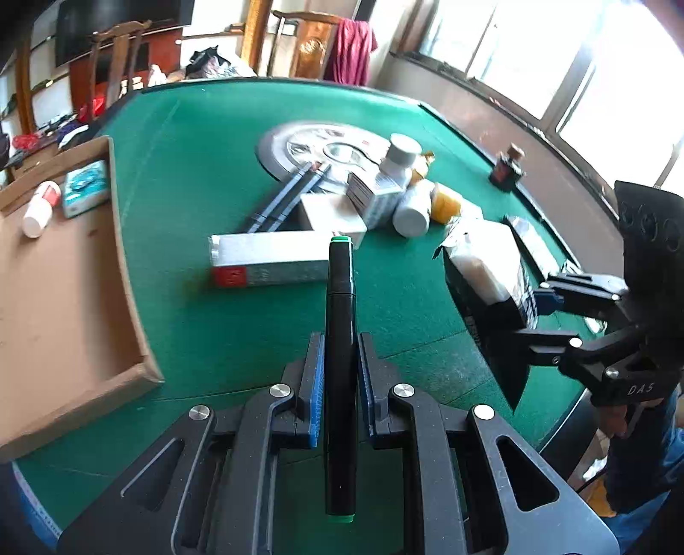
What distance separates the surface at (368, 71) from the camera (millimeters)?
994 mm
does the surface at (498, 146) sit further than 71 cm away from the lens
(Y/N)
Y
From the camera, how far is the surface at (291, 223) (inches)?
8 in
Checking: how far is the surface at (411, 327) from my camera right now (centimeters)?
19 cm
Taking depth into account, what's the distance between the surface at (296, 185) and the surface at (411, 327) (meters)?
0.16 m
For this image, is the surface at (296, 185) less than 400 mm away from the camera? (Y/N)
Y
